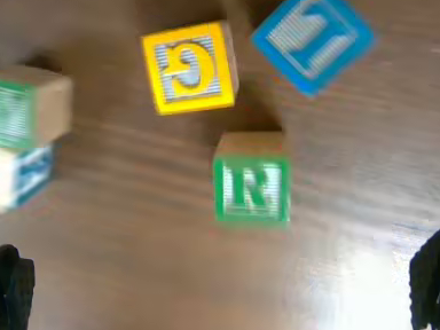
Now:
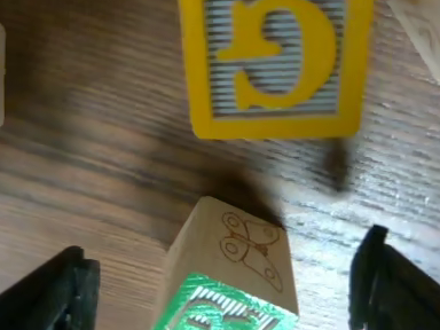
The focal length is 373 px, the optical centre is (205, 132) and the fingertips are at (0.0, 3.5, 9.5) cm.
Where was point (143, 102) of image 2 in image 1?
[143, 112]
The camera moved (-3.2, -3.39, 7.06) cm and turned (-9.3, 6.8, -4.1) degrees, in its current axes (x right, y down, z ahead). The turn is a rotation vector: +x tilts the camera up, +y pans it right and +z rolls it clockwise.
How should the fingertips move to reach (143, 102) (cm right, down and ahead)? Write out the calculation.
Same point in image 1: (143, 112)
Lens distortion: small
Corrected for the turn = (143, 112) rotated by (9.3, -6.8, 4.1) degrees = (98, 42)
Shift in y = 42 − 102 = -60 px
Pixels from centre = 42 − 132 = -90 px
Depth = (focal length × move down − pixels from centre × move ahead) ÷ shift = (373 × (-3.39) − (-90) × 7.06) ÷ (-60) = (-1264.47 − (-635.4)) ÷ (-60) = -629.07 ÷ (-60) = 10.5 cm
Right of the camera = (x − centre x) × depth ÷ focal length = (143 − 205) × 10.5 ÷ 373 = -1.7 cm
Down from the camera = (y − centre y) × depth ÷ focal length = (102 − 132) × 10.5 ÷ 373 = -0.8 cm
Offset = (right, down, depth) − fingertips = (-1.7, -0.8, 10.5) − (0.0, 3.5, 9.5) = (-1.7, -4.3, 1.0) cm
Between the fingers? no
